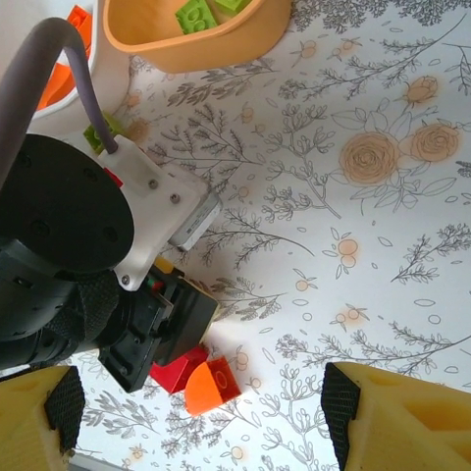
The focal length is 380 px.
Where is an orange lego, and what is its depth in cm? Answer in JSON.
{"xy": [214, 384], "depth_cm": 27.2}
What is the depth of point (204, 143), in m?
0.344
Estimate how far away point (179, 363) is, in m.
0.286
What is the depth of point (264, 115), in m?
0.319
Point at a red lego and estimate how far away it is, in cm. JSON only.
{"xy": [174, 373], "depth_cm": 28.8}
